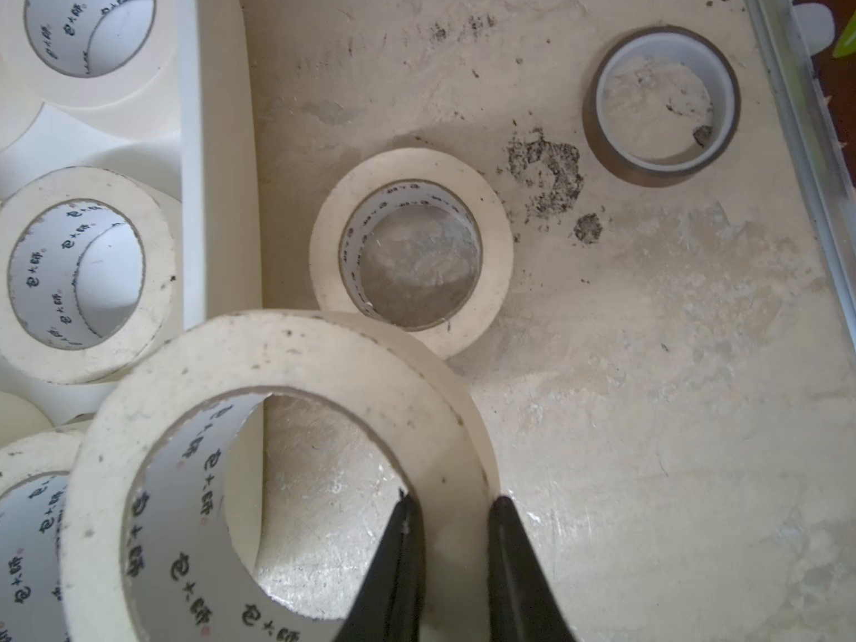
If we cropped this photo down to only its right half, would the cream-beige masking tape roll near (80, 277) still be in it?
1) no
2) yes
1) no
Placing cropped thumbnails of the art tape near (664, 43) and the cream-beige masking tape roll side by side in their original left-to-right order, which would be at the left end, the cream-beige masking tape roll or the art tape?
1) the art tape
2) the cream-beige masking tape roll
2) the cream-beige masking tape roll
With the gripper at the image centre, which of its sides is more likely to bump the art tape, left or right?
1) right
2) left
1) right
